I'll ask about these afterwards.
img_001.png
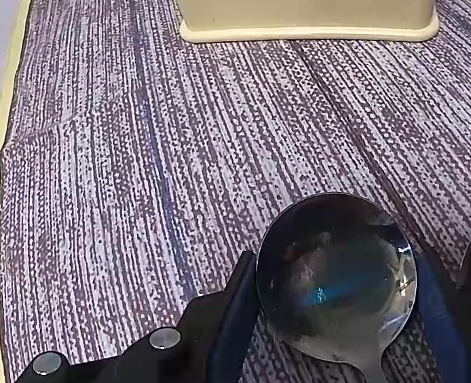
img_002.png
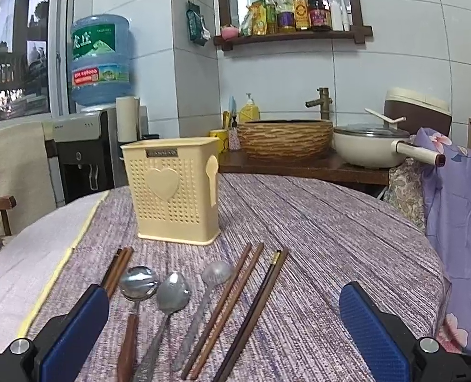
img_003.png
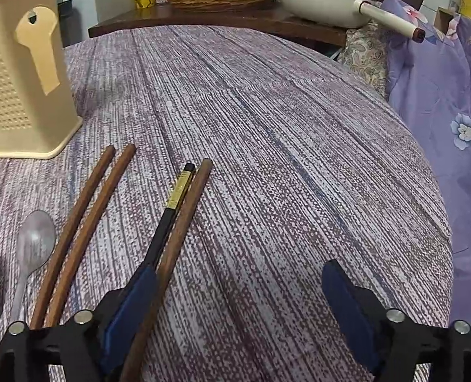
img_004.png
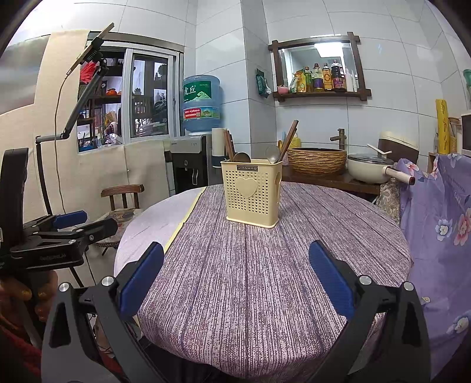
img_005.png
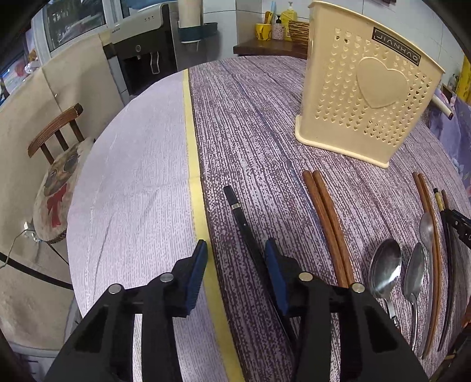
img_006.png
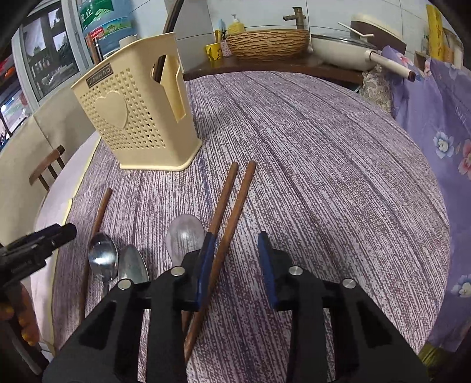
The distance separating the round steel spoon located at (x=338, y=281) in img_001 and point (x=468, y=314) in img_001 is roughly 1.4 inches.
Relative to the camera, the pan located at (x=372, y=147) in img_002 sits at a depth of 32.3 inches.
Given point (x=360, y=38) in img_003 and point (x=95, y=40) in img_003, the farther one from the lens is point (x=360, y=38) in img_003.
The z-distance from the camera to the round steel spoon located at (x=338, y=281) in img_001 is 4.1 inches.
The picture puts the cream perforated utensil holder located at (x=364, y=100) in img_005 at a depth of 4.6 inches.
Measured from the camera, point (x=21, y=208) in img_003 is 6.0 inches away.
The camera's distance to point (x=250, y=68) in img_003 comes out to 12.3 inches.
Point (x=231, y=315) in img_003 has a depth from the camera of 4.6 inches.
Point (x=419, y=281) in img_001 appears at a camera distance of 4.0 inches.
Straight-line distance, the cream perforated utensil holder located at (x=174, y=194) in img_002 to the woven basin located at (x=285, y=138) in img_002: 25.1 inches.
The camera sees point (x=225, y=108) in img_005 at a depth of 9.1 inches.
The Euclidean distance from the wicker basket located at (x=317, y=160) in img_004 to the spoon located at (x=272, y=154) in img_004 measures 23.3 inches.
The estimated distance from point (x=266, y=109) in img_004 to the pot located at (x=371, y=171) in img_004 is 34.2 inches.
